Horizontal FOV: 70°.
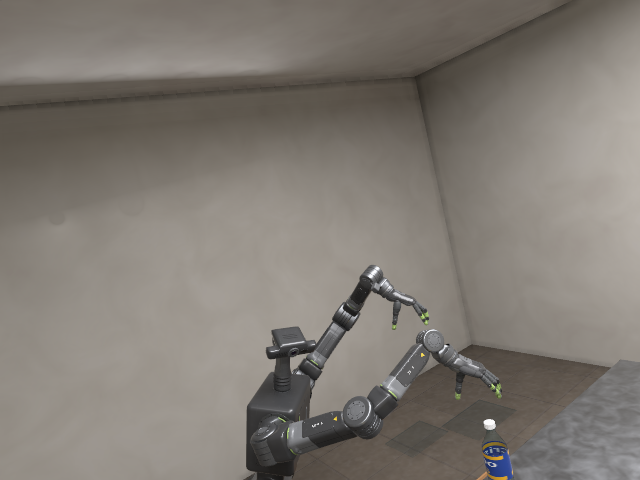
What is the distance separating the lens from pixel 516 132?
3.476 meters

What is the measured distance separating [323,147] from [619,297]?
7.739ft

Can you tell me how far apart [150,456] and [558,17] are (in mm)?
3810

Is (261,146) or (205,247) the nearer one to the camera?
(205,247)

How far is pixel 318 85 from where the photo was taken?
3.534 m

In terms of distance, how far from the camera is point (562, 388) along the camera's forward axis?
3209 millimetres

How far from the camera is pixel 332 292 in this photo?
3505 mm

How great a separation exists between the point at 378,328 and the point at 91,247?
87.31 inches

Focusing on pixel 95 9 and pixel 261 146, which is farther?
pixel 261 146

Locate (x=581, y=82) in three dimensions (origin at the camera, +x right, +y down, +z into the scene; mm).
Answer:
(1732, -1043, 3026)

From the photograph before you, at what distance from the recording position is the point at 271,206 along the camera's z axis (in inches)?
128.09

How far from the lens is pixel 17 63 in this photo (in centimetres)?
195.1

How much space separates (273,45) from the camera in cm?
247.3

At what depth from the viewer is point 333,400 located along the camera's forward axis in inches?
136.13

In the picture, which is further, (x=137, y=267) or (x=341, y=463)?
(x=341, y=463)

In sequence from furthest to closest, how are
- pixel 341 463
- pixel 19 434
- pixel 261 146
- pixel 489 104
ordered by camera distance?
pixel 489 104 → pixel 261 146 → pixel 341 463 → pixel 19 434

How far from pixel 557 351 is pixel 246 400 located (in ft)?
8.092

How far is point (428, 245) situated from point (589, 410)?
251.2 cm

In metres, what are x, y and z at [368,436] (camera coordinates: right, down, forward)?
(0.139, 0.562, 1.307)

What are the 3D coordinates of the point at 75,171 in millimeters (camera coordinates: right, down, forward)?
(-1380, -387, 2579)

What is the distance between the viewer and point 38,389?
2.429 m

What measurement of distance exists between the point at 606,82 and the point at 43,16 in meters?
3.094

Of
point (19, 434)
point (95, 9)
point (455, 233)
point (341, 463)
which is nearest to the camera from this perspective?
point (95, 9)
